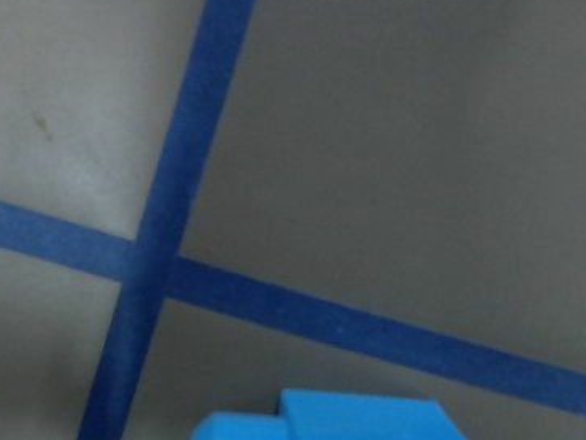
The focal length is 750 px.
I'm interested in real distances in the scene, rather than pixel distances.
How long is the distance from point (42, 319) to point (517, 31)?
12.5 centimetres

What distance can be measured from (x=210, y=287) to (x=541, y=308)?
0.08 meters

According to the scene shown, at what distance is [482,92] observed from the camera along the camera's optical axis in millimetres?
174

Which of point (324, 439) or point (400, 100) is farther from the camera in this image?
point (400, 100)

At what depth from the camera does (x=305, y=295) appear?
0.17 meters

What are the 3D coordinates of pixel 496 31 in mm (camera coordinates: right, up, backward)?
(45, 42, -173)

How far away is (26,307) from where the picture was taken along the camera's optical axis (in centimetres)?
16.5

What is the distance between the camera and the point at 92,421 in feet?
0.56

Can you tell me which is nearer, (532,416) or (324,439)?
(324,439)

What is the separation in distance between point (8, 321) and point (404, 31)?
4.33 inches

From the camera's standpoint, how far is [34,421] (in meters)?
0.17

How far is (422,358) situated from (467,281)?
21 millimetres

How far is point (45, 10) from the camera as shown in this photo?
158 mm

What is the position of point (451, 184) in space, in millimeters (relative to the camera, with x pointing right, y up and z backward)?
(36, 8, -176)

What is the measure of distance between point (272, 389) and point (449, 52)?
3.43 inches

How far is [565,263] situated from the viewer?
0.18 metres

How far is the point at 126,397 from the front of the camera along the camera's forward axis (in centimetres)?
17.1

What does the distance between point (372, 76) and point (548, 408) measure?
9.2 centimetres

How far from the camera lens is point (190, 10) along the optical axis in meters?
0.16

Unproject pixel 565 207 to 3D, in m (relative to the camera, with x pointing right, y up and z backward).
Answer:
(0.064, 0.003, -0.181)
